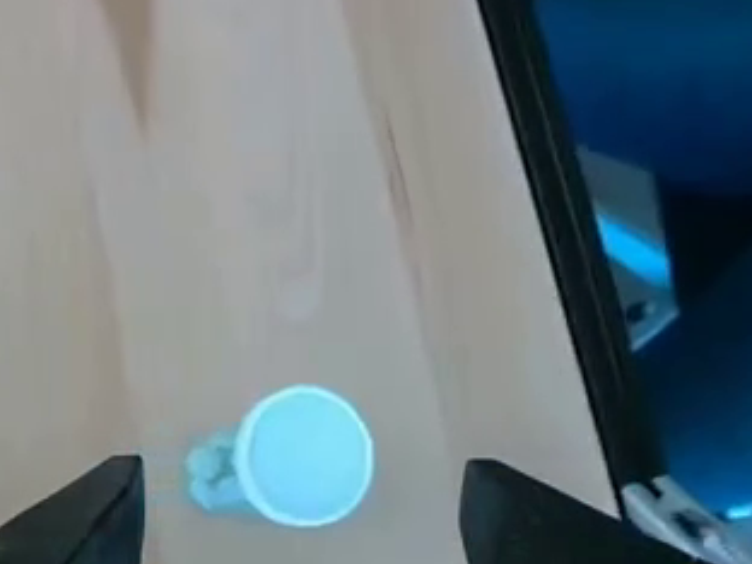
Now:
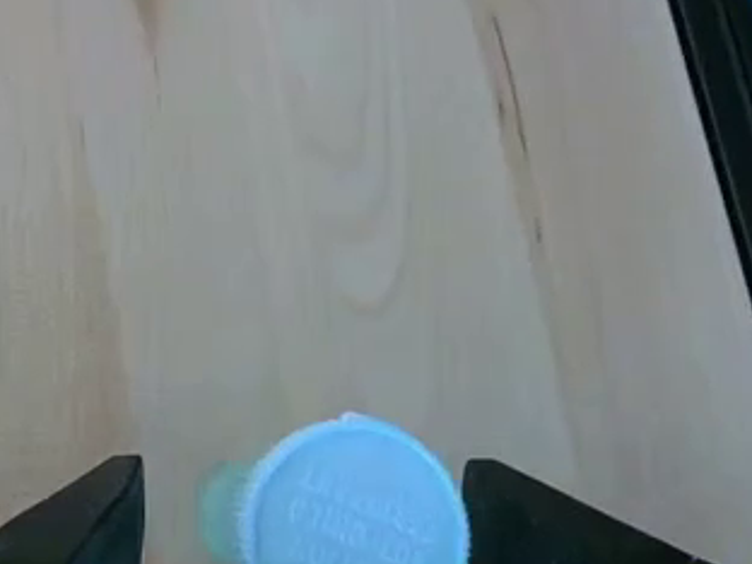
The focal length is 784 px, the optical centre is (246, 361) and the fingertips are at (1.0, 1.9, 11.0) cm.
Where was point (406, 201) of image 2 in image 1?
[324, 248]
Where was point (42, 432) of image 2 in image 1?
[70, 412]
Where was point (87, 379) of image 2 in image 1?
[102, 373]
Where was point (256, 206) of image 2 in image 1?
[218, 250]
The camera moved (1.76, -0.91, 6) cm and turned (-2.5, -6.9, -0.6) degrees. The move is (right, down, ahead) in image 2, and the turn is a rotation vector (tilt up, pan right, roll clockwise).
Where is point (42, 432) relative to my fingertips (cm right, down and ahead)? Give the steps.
Match in image 1: (70, 412)
Lens distortion: small
Corrected for the turn = (70, 412) rotated by (2.5, 6.9, 0.6) degrees = (167, 376)
Disparity in x = 167 - 42 = 125 px
Pixels from centre = 167 - 246 = -79 px
Depth = (focal length * move right - pixels from centre * move ahead) / disparity = (784 * 1.76 - (-79) * 6) / 125 = (1379.84 - (-474)) / 125 = 1853.84 / 125 = 14.8 cm
Right of the camera = (x - centre x) * depth / focal length = (42 - 246) * 14.8 / 784 = -3.9 cm
Down from the camera = (y - centre y) * depth / focal length = (432 - 361) * 14.8 / 784 = 1.3 cm
From the fingertips = (right, down, depth) - fingertips = (-3.9, 1.3, 14.8) - (1.0, 1.9, 11.0) = (-4.9, -0.6, 3.8) cm
If I closed now, would that point be between the fingertips? no
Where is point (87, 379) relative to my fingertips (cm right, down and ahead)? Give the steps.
Match in image 1: (102, 373)
Lens distortion: small
Corrected for the turn = (102, 373) rotated by (2.5, 6.9, 0.6) degrees = (198, 338)
Disparity in x = 198 - 87 = 111 px
Pixels from centre = 198 - 246 = -48 px
Depth = (focal length * move right - pixels from centre * move ahead) / disparity = (784 * 1.76 - (-48) * 6) / 111 = (1379.84 - (-288)) / 111 = 1667.84 / 111 = 15.0 cm
Right of the camera = (x - centre x) * depth / focal length = (87 - 246) * 15.0 / 784 = -3.0 cm
Down from the camera = (y - centre y) * depth / focal length = (379 - 361) * 15.0 / 784 = 0.3 cm
From the fingertips = (right, down, depth) - fingertips = (-3.0, 0.3, 15.0) - (1.0, 1.9, 11.0) = (-4.0, -1.6, 4.0) cm
If I closed now, would that point be between the fingertips? no
